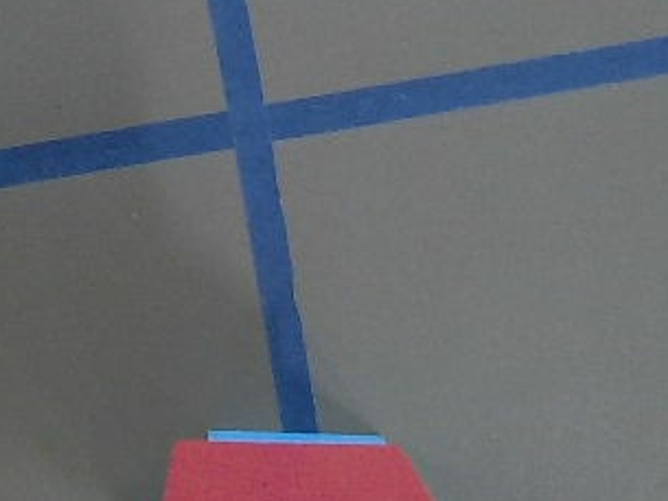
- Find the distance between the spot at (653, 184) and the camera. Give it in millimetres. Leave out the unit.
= 282
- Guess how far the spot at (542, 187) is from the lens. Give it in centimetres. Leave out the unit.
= 27.8
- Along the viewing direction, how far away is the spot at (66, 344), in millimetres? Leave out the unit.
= 268
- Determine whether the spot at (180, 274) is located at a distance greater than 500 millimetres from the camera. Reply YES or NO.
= NO
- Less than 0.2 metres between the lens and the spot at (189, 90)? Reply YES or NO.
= NO
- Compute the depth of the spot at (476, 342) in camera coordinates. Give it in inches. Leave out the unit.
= 11.1
